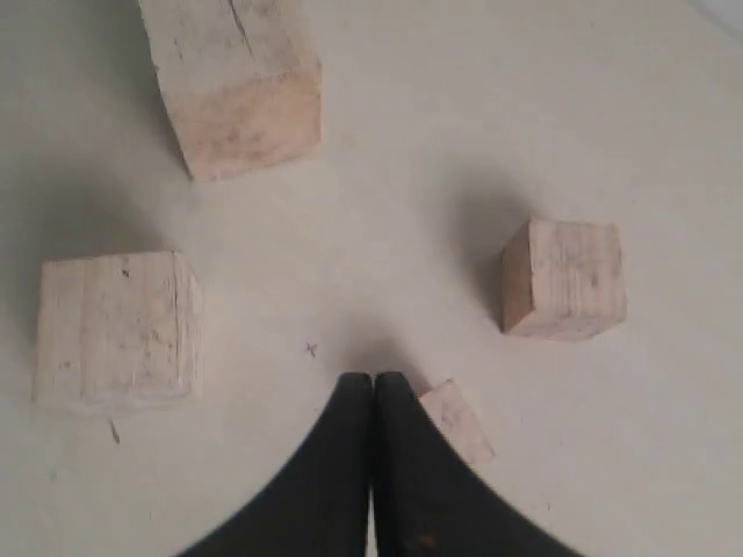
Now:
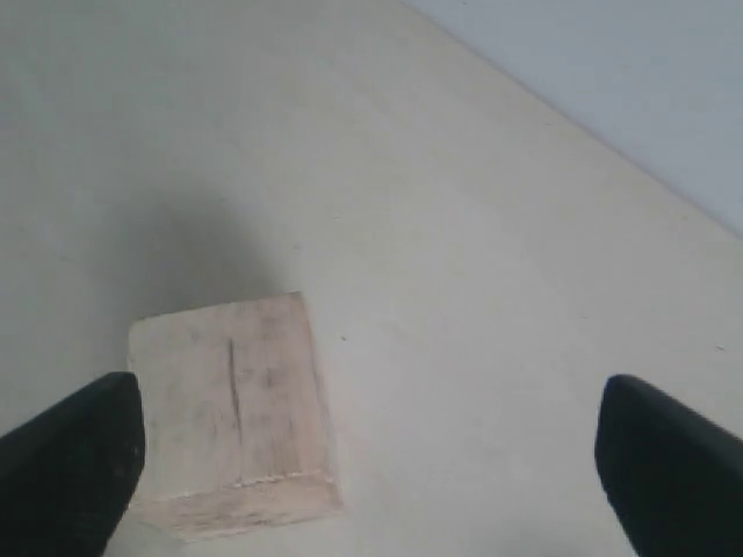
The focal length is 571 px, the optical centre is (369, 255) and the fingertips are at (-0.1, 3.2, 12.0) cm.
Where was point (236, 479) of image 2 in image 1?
[254, 73]
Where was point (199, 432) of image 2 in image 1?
[215, 45]
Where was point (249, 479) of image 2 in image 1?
[264, 73]
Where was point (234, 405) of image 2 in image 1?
[239, 27]
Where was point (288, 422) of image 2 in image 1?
[286, 38]
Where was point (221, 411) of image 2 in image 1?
[229, 32]
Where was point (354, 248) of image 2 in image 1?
out of view
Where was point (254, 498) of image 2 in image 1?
[263, 105]
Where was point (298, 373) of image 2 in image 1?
[286, 4]
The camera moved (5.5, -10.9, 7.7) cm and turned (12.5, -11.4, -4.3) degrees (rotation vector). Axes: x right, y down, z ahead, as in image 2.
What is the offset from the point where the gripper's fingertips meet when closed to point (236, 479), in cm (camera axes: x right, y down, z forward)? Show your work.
In image 1: (254, 73)
Lens distortion: small
Without the rotation = (254, 73) rotated by (-12.5, 11.4, 4.3) degrees = (380, 202)
Shift in y = 202 - 479 = -277 px
Pixels from centre = 202 - 255 = -53 px
Depth = (focal length * move down - pixels from centre * move ahead) / shift = (571 * (-10.9) - (-53) * 7.7) / (-277) = (-6223.9 - (-408.1)) / (-277) = -5815.8 / (-277) = 21.0 cm
Right of the camera = (x - centre x) * depth / focal length = (236 - 369) * 21.0 / 571 = -4.9 cm
Down from the camera = (y - centre y) * depth / focal length = (479 - 255) * 21.0 / 571 = 8.2 cm
Offset = (right, down, depth) - fingertips = (-4.9, 8.2, 21.0) - (-0.1, 3.2, 12.0) = (-4.8, 5.0, 9.0) cm
Is that point where the fingertips would close? no
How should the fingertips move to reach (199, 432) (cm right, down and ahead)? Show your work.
In image 1: (215, 45)
Lens distortion: small
Without the rotation = (215, 45) rotated by (-12.5, 11.4, 4.3) degrees = (348, 176)
Shift in y = 176 - 432 = -256 px
Pixels from centre = 176 - 255 = -79 px
Depth = (focal length * move down - pixels from centre * move ahead) / shift = (571 * (-10.9) - (-79) * 7.7) / (-256) = (-6223.9 - (-608.3)) / (-256) = -5615.6 / (-256) = 21.9 cm
Right of the camera = (x - centre x) * depth / focal length = (199 - 369) * 21.9 / 571 = -6.5 cm
Down from the camera = (y - centre y) * depth / focal length = (432 - 255) * 21.9 / 571 = 6.8 cm
Offset = (right, down, depth) - fingertips = (-6.5, 6.8, 21.9) - (-0.1, 3.2, 12.0) = (-6.4, 3.6, 9.9) cm
Is that point where the fingertips would close? no
